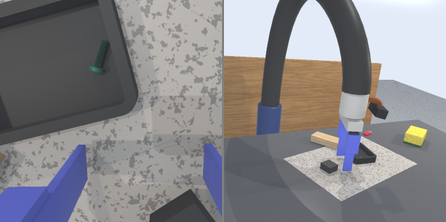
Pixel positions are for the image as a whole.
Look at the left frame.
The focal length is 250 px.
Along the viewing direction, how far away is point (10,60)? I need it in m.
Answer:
0.154 metres or so.
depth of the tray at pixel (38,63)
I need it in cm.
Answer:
It's about 15.1 centimetres away.
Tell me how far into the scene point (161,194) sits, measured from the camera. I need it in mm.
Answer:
Close to 159 millimetres.
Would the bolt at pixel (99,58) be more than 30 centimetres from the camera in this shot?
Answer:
Nope.
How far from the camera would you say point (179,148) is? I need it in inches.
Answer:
Roughly 5.9 inches from the viewpoint.
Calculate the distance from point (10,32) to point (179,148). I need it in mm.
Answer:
Somewhere around 121 millimetres.
